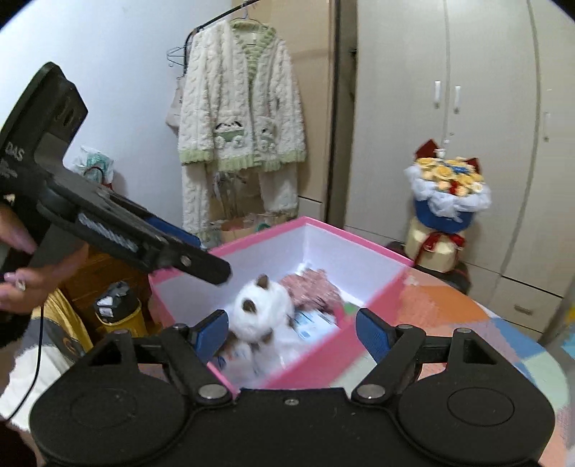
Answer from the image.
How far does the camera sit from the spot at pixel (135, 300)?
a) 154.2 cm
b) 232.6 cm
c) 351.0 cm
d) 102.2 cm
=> d) 102.2 cm
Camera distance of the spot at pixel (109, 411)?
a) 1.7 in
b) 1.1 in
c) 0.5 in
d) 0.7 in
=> a) 1.7 in
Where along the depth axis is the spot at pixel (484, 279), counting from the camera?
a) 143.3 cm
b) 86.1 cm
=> b) 86.1 cm
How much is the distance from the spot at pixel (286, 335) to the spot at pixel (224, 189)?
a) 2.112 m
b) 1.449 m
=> b) 1.449 m
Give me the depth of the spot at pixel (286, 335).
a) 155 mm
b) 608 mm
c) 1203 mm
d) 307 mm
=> d) 307 mm
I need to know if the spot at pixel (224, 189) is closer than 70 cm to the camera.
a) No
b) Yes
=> a) No
